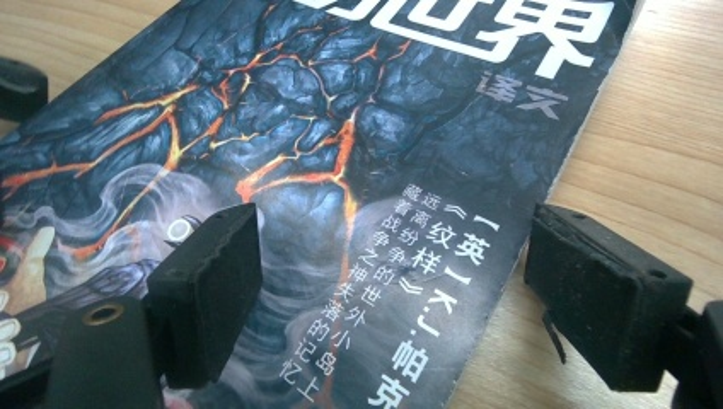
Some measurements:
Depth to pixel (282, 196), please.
115 mm
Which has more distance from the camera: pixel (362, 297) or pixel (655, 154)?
Pixel (655, 154)
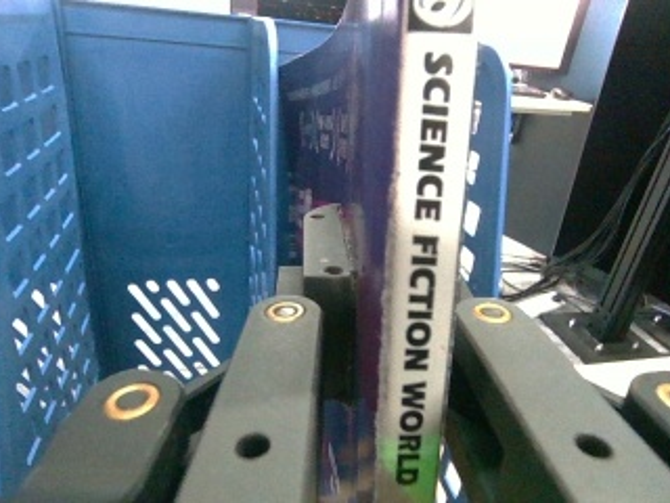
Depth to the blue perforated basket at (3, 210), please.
138 mm
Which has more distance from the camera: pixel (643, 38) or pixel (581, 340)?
Pixel (581, 340)
